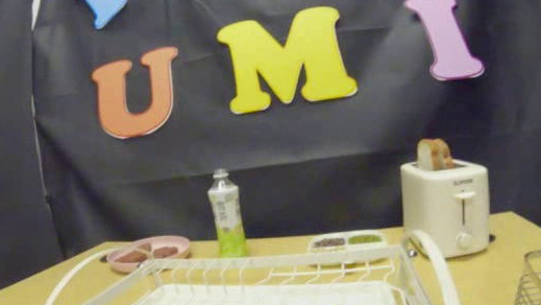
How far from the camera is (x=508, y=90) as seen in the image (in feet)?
2.51

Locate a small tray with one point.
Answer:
(345,243)

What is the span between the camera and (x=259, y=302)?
413 millimetres

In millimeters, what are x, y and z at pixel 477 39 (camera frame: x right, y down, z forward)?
(601, -393, 782)

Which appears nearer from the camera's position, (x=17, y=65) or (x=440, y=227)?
(x=440, y=227)

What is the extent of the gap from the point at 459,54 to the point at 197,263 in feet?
2.89

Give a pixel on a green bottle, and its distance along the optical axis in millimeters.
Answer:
(226,213), 631 millimeters

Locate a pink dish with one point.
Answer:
(148, 253)

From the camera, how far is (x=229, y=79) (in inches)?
35.67

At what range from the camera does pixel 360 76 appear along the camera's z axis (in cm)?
85.0

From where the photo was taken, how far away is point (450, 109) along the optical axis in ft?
2.64

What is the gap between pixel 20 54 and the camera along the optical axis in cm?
94.5

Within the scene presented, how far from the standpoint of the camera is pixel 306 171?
0.87 meters

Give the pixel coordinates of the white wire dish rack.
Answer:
(249, 304)

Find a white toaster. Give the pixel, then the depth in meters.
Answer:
(445, 207), 0.483 meters

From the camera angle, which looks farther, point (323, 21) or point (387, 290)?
point (323, 21)

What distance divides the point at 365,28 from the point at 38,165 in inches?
45.92

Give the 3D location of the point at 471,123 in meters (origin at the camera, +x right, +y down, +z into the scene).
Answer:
(0.545, -0.104, 0.791)

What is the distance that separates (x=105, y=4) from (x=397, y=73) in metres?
0.98

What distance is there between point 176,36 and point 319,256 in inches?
32.61

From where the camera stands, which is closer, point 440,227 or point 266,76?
point 440,227

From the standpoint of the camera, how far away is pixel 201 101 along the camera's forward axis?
91.9cm
